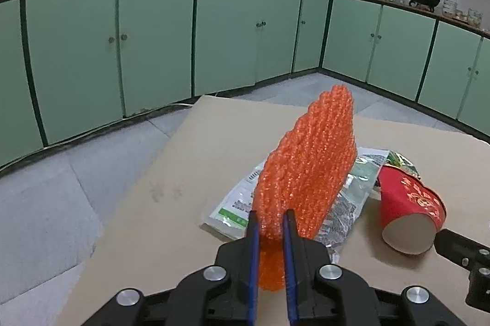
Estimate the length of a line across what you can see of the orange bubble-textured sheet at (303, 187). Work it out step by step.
Physical size ≈ 4.3 cm
Opposite edges: (263, 166), (333, 203)
Size in pixels = √((333 - 263)² + (203 - 166)²) = 79 px
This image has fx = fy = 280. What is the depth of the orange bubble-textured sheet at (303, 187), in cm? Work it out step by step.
Distance from the camera = focal length · physical size / size in pixels = 280 · 4.3 / 79 = 15.2 cm
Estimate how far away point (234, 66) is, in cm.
168.6
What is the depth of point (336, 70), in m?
2.36
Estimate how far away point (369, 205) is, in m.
0.28
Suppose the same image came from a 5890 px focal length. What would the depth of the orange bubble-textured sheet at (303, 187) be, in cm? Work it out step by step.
Distance from the camera = focal length · physical size / size in pixels = 5890 · 4.3 / 79 = 320.6 cm
